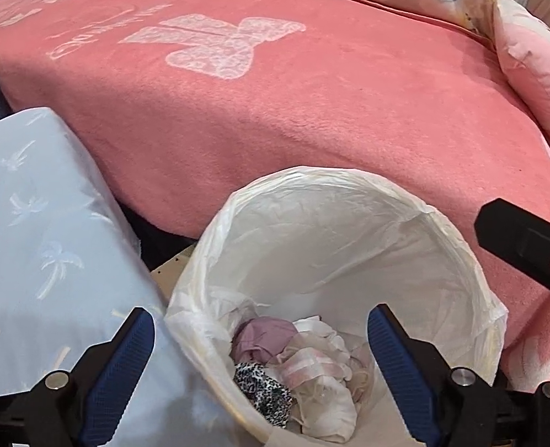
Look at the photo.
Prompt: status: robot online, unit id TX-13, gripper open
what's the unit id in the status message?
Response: TX-13

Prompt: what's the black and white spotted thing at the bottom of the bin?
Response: it looks like a crumpled piece of patterned cloth.

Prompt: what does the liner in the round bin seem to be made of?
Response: it looks like thin white plastic.

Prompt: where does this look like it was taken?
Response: beside a bed, probably a bedroom

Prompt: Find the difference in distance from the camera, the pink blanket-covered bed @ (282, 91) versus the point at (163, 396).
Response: 6.9 in

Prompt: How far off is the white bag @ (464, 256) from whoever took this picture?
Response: 10.4 in

